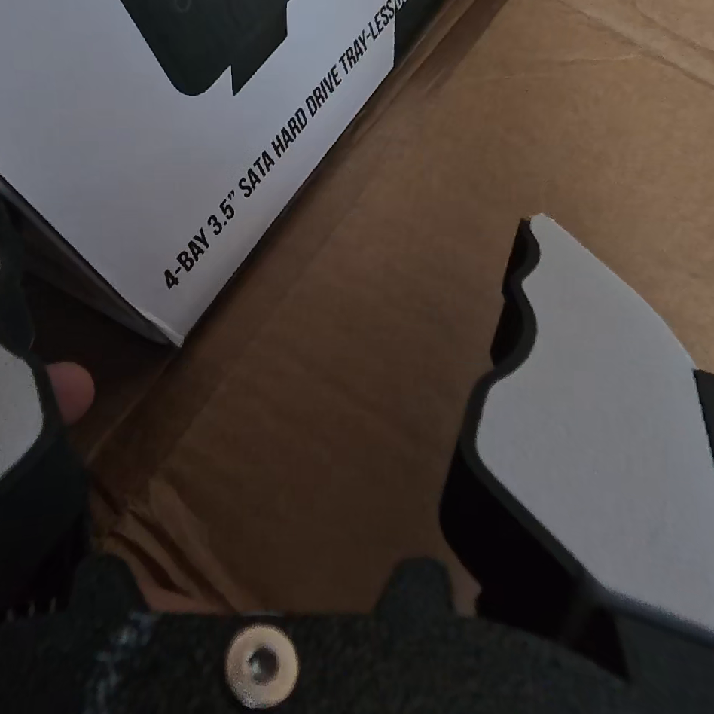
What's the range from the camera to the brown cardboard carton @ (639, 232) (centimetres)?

Roughly 17.5 cm.

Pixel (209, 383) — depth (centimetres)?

Roughly 15.8 cm from the viewpoint.

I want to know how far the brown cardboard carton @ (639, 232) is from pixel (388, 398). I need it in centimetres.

I'd say 8.4 cm.

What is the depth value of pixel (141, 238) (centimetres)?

Approximately 14.2 cm.

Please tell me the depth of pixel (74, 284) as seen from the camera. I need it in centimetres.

Maybe 15.6 cm.

